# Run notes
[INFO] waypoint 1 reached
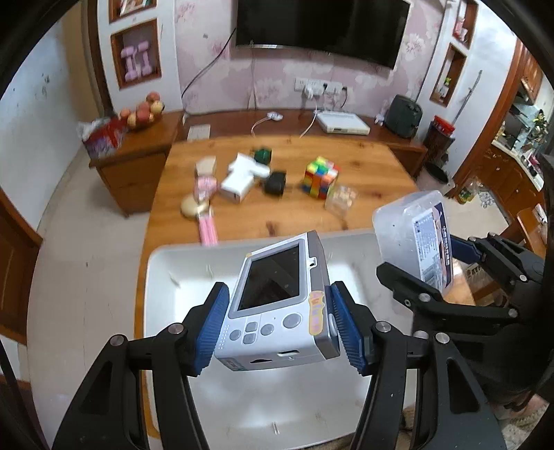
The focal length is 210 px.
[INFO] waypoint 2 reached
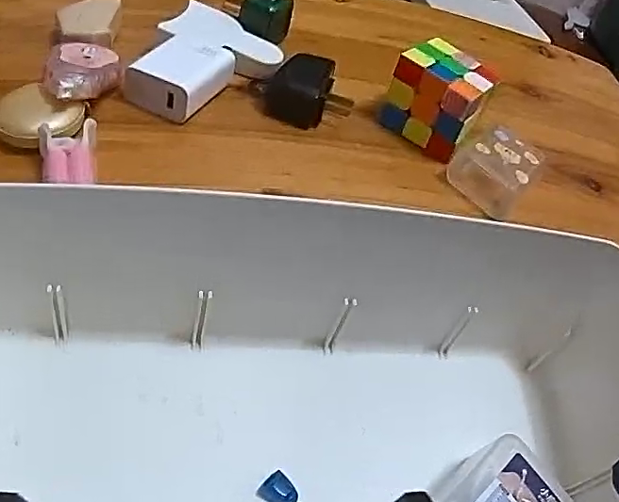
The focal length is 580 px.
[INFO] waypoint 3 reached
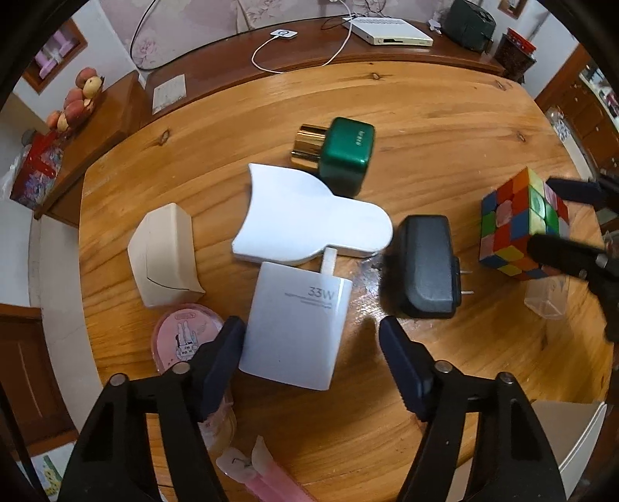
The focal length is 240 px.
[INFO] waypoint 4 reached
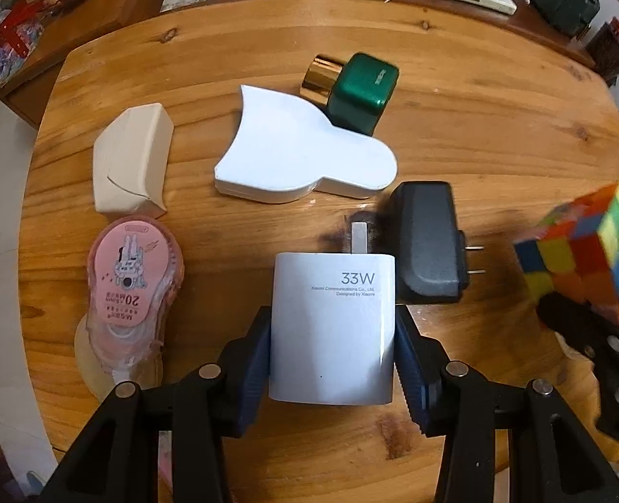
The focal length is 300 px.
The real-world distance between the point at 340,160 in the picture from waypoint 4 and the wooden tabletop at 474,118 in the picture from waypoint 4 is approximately 4.5 in.
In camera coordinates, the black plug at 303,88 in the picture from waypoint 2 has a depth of 13.5 in.
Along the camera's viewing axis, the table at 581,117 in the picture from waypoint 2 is 19.2 in out.
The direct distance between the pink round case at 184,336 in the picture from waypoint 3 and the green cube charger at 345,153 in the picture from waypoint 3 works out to 4.9 in.
